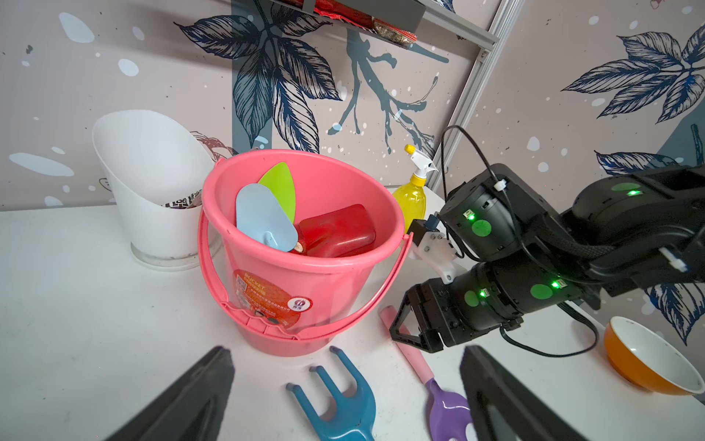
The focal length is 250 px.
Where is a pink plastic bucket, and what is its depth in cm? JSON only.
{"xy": [314, 287], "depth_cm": 21.3}
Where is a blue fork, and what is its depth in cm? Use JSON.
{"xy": [351, 423], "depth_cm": 24.9}
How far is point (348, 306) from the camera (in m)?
0.268
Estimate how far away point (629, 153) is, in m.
0.512
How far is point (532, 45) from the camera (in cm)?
63.1
